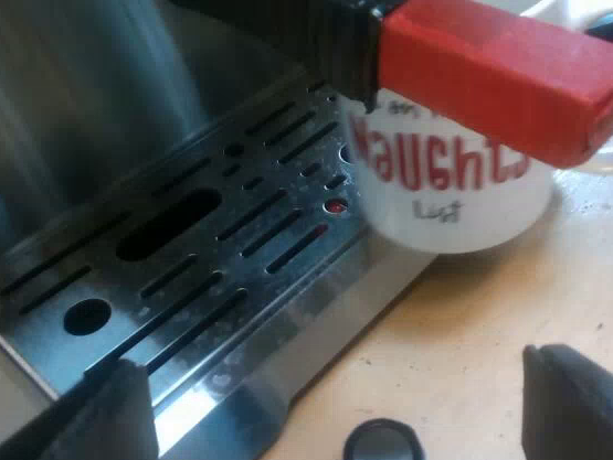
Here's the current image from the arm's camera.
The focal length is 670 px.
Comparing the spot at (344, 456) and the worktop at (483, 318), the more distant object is the worktop at (483, 318).
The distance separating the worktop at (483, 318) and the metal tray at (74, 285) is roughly 18.3 centimeters.
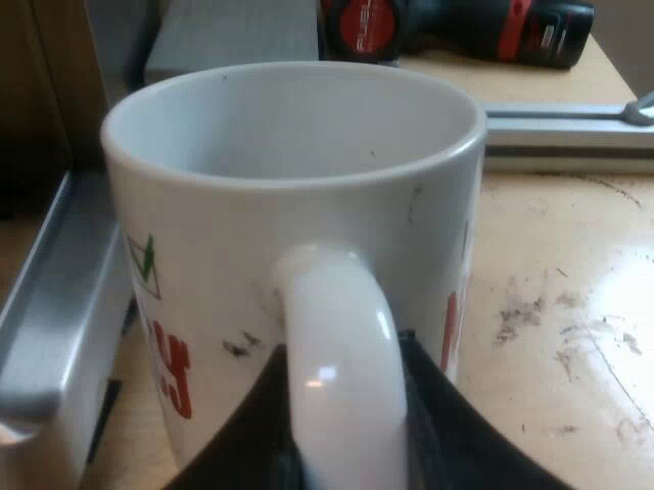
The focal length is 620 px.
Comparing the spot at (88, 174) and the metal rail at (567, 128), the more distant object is the metal rail at (567, 128).
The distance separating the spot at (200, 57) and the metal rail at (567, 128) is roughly 20.2 centimeters.
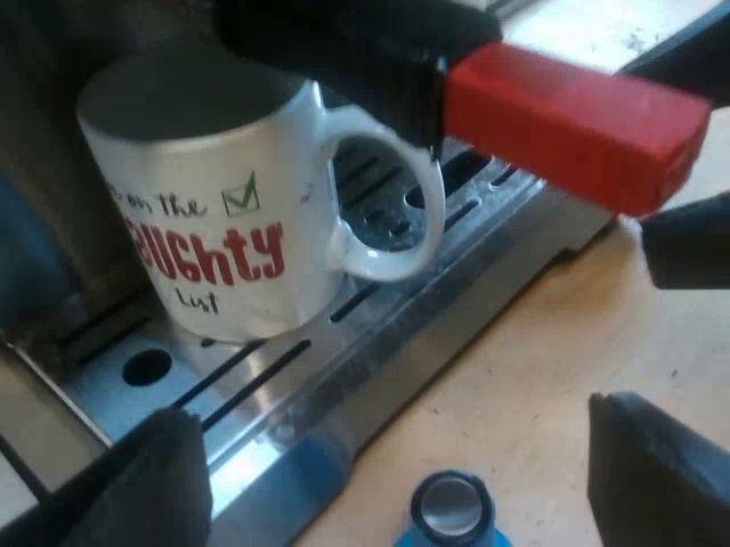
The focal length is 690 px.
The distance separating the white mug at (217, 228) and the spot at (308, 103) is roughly 5.1 centimeters.
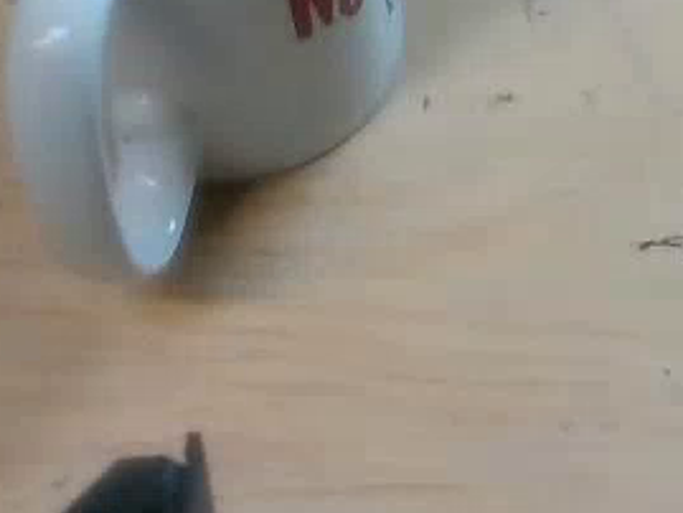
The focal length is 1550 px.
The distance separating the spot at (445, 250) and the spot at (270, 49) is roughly 5.7 centimeters.
